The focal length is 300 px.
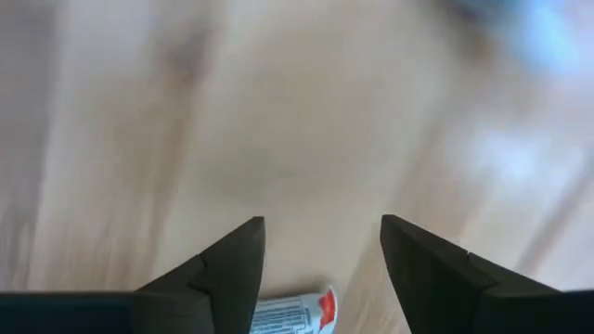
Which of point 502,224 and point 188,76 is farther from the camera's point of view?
point 502,224

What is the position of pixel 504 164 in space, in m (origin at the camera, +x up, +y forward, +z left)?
(0.003, 0.138, -0.095)

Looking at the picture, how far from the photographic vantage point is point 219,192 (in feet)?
0.374

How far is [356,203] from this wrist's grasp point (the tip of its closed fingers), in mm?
25

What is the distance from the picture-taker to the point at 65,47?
8.8cm

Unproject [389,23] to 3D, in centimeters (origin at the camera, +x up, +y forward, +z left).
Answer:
(5.1, 10.5, -3.1)

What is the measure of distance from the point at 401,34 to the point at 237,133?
0.069 meters

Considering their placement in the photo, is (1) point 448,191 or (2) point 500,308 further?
(1) point 448,191

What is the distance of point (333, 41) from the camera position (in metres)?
0.103

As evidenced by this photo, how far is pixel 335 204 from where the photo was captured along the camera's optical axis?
0.127 meters

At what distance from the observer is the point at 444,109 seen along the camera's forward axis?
0.121 metres

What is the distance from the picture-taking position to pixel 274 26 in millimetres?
98

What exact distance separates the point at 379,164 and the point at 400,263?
1.80 inches

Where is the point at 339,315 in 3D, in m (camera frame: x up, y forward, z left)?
(-0.073, 0.151, -0.020)

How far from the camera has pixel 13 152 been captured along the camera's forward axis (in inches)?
3.76

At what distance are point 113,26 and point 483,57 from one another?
130 mm

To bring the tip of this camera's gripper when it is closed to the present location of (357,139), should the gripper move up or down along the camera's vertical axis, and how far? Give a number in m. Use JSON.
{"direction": "up", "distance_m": 0.031}

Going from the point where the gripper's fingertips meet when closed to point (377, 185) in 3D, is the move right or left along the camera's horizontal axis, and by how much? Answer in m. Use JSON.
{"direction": "right", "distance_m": 0.023}

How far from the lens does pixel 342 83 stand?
0.109 m

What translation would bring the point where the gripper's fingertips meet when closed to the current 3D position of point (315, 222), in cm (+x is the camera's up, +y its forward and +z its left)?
(-0.3, 1.9, 0.3)

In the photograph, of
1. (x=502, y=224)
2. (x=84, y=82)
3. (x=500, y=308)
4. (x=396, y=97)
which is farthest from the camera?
(x=502, y=224)

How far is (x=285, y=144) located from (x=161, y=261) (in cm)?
6.8

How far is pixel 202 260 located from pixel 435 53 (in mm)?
107

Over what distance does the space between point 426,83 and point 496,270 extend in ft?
0.248

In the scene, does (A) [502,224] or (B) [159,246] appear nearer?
(B) [159,246]

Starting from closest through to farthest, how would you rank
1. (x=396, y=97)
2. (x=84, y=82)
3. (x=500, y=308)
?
(x=500, y=308) → (x=84, y=82) → (x=396, y=97)

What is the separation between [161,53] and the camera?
0.308 feet
